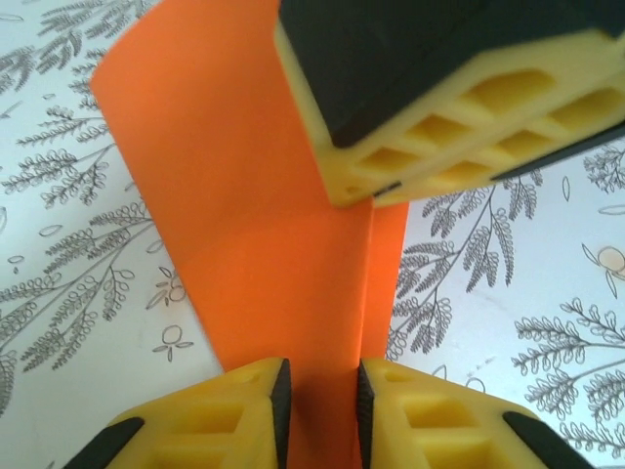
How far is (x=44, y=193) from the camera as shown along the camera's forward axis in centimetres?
13.4

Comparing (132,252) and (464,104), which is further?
(132,252)

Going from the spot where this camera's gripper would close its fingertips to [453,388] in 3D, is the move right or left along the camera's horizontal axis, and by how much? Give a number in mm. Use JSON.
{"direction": "right", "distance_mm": 24}

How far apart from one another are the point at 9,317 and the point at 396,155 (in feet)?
0.40

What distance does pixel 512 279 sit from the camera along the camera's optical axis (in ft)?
0.41

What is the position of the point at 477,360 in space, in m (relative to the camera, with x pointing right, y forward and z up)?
(0.048, 0.113, -0.037)

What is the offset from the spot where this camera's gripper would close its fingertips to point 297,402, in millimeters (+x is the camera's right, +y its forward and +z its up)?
(-7, 8, -11)

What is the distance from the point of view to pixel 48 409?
10.3cm

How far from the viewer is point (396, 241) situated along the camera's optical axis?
128 millimetres

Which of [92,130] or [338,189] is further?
[92,130]

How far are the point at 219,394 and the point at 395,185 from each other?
0.179ft

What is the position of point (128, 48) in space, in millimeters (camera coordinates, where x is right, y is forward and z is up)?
(-77, 154, 77)

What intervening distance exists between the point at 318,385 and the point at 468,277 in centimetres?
6.1

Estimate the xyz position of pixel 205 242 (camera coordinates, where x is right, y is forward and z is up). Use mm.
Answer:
(-35, 122, -2)

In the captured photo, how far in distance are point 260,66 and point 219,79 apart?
0.053 feet

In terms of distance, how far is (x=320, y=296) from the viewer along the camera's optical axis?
0.11 meters

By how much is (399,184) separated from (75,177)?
0.12 m

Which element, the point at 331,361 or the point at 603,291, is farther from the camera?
the point at 603,291

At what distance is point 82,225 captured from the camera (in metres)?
0.13

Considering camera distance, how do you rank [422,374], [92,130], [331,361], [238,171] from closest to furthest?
1. [422,374]
2. [331,361]
3. [238,171]
4. [92,130]

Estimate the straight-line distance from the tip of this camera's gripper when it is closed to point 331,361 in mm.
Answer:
8

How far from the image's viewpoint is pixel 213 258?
0.12m

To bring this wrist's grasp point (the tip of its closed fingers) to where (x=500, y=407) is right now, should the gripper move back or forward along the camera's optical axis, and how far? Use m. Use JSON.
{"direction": "back", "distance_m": 0.029}

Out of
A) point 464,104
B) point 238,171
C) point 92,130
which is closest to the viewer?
point 464,104

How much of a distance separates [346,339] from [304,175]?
0.05 meters

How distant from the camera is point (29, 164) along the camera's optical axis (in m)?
0.14

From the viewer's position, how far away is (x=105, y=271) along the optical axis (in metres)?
0.12
